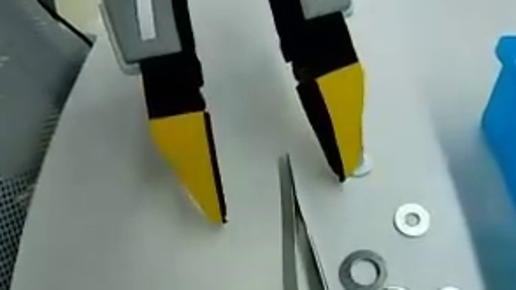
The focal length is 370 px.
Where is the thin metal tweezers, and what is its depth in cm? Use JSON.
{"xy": [293, 220], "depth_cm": 15.4}
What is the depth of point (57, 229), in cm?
14.5
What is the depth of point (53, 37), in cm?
21.5
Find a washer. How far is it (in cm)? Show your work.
Location: (364, 255)
Endpoints: (339, 273), (387, 273)
Span in the image = 387 - 339 = 48 px
Physical span ~ 1.9 cm
Distance = focal length * physical span / span in the image = 370 * 1.9 / 48 = 14.6 cm
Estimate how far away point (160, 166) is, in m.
0.172
